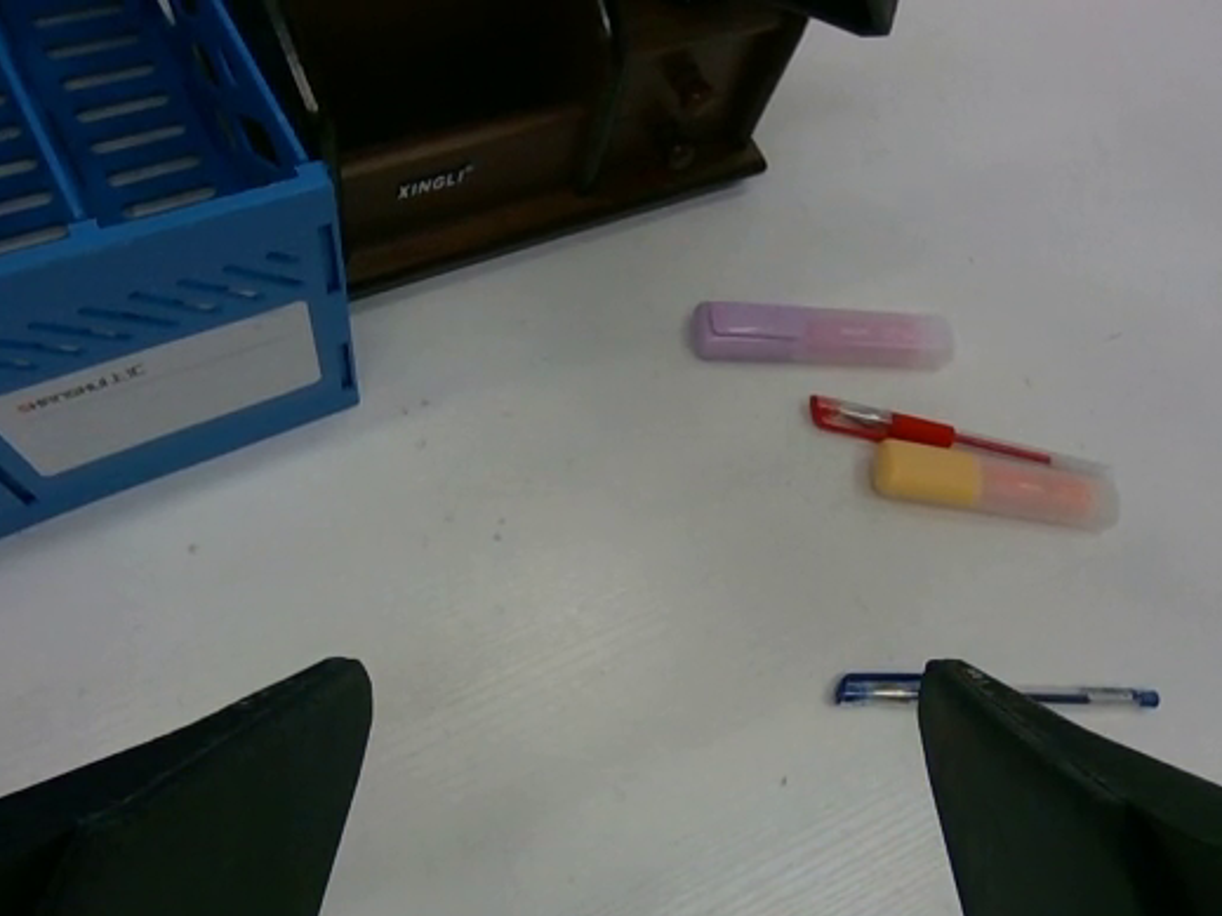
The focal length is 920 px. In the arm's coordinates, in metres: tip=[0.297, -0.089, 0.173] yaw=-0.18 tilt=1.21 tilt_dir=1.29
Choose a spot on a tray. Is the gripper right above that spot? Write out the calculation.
Tray: at (530, 166)
Spot straight below the gripper: (523, 783)
Error right in the image ≈ -0.014 m
Error up in the image ≈ 0.220 m
Image right, in the arm's axes = (cos(yaw), sin(yaw)) = (cos(-0.18), sin(-0.18)) = (0.984, -0.179)
Image up, in the arm's axes = (-sin(yaw), cos(yaw)) = (0.179, 0.984)
Move = error right * image right + error up * image up = -0.014 * (0.984, -0.179) + 0.220 * (0.179, 0.984) = (0.026, 0.219) m
Target = tip + move = (0.297, -0.089) + (0.026, 0.219) = (0.323, 0.130) m
Length of the move = sqrt(0.026^2 + 0.219^2) = 0.221 m
Lined up (within 0.02 m)? 0.221 >= 0.02, so no
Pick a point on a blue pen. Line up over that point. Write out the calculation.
Blue pen: at (869, 691)
Spot straight below the gripper: (523, 783)
Error right in the image ≈ 0.130 m
Error up in the image ≈ 0.037 m
Image right, in the arm's axes = (cos(yaw), sin(yaw)) = (cos(-0.18), sin(-0.18)) = (0.984, -0.179)
Image up, in the arm's axes = (-sin(yaw), cos(yaw)) = (0.179, 0.984)
Move = error right * image right + error up * image up = 0.130 * (0.984, -0.179) + 0.037 * (0.179, 0.984) = (0.135, 0.013) m
Target = tip + move = (0.297, -0.089) + (0.135, 0.013) = (0.432, -0.076) m
Length of the move = sqrt(0.135^2 + 0.013^2) = 0.136 m
Lined up before moving (within 0.02 m)? 0.136 >= 0.02, so no
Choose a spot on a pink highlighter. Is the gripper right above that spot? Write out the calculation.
Pink highlighter: at (820, 335)
Spot straight below the gripper: (523, 783)
Error right in the image ≈ 0.111 m
Error up in the image ≈ 0.183 m
Image right, in the arm's axes = (cos(yaw), sin(yaw)) = (cos(-0.18), sin(-0.18)) = (0.984, -0.179)
Image up, in the arm's axes = (-sin(yaw), cos(yaw)) = (0.179, 0.984)
Move = error right * image right + error up * image up = 0.111 * (0.984, -0.179) + 0.183 * (0.179, 0.984) = (0.142, 0.160) m
Target = tip + move = (0.297, -0.089) + (0.142, 0.160) = (0.439, 0.071) m
Length of the move = sqrt(0.142^2 + 0.160^2) = 0.214 m
Lined up (within 0.02 m)? 0.214 >= 0.02, so no
